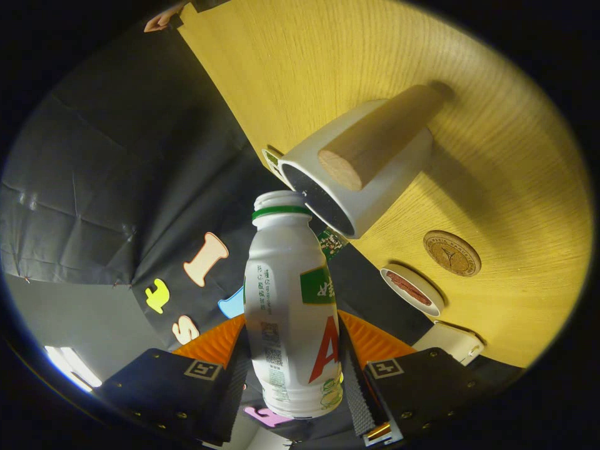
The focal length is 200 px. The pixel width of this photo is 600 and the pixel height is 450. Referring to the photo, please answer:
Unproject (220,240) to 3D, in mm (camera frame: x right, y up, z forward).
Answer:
(-365, -79, 895)

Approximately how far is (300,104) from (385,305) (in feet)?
2.457

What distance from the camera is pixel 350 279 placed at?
717 mm

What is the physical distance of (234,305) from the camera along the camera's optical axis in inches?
31.51

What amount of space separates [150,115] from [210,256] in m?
0.783

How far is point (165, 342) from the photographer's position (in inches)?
32.95

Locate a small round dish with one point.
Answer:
(412, 289)

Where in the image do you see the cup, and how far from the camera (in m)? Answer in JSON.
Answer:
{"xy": [385, 187], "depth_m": 0.102}

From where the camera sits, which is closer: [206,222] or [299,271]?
[299,271]

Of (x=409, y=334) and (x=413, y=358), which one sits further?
(x=409, y=334)

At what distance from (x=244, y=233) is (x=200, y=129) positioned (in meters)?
0.593

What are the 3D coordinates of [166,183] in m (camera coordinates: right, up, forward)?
(-0.652, 0.242, 0.836)

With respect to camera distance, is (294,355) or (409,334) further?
(409,334)

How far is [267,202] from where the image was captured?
11.6 centimetres

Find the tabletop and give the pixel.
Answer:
(517, 187)

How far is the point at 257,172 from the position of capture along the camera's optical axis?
938mm

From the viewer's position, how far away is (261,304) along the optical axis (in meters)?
0.098

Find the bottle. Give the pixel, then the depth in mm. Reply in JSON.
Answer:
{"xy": [292, 313], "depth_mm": 93}

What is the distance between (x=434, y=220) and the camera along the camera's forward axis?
0.179m

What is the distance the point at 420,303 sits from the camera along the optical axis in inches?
13.60

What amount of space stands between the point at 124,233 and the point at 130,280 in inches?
18.40
